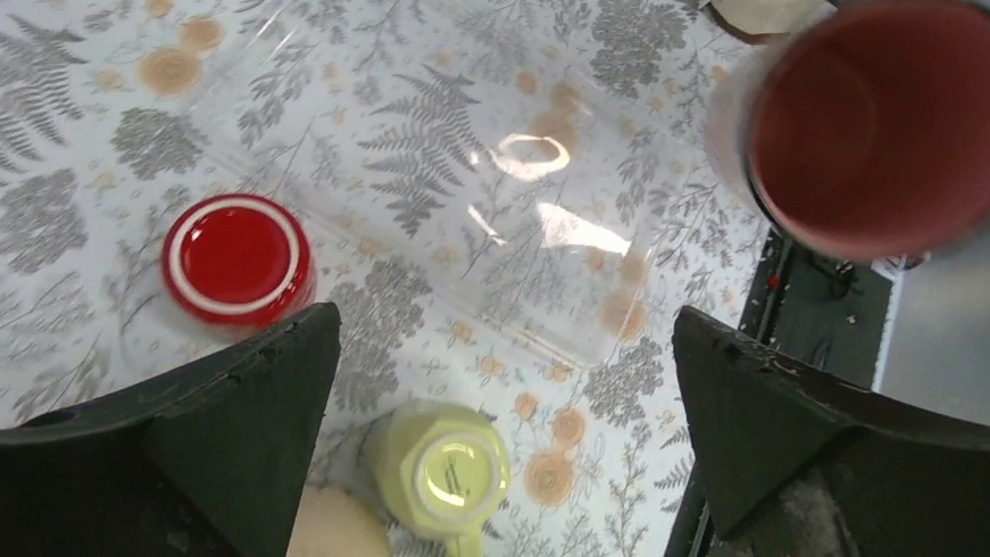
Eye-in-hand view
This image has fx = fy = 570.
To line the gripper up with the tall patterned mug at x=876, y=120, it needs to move 142 millimeters to the right.
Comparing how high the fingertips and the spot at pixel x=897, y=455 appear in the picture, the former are higher.
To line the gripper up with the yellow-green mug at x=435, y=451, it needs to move 39 millimeters to the left.
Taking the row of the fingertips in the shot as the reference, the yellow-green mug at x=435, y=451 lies below it.
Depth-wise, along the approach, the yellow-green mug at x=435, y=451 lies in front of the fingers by 32 millimeters.
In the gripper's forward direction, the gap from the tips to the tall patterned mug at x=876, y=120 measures 94 millimeters.
